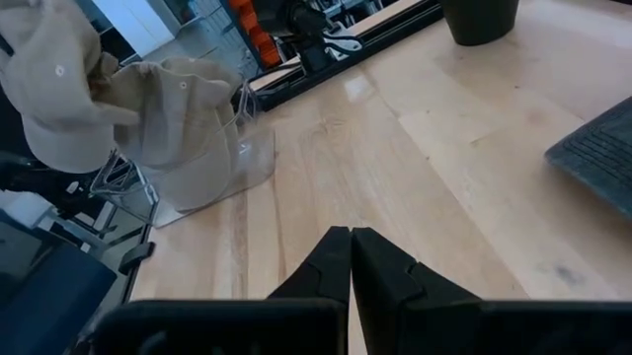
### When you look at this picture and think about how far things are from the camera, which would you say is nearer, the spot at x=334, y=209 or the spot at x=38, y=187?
spot at x=334, y=209

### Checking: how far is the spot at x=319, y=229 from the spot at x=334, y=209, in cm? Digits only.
3.0

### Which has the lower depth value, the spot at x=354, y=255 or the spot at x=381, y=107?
spot at x=354, y=255

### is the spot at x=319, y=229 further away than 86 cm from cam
No

